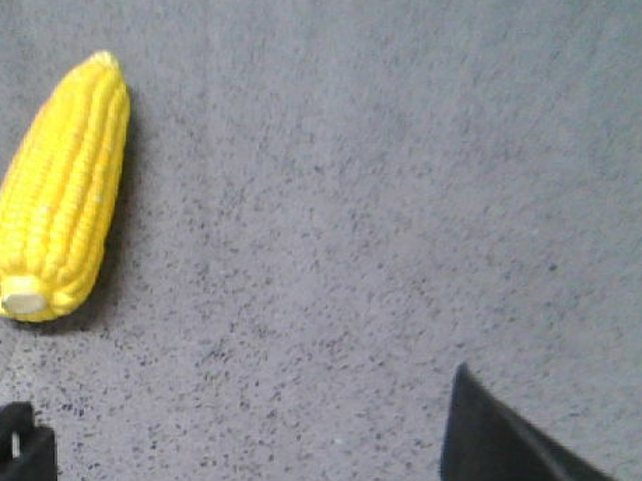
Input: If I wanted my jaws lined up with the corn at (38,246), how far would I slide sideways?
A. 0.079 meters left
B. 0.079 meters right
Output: A. 0.079 meters left
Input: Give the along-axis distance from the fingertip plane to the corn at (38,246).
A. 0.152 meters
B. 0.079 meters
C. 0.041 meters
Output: A. 0.152 meters
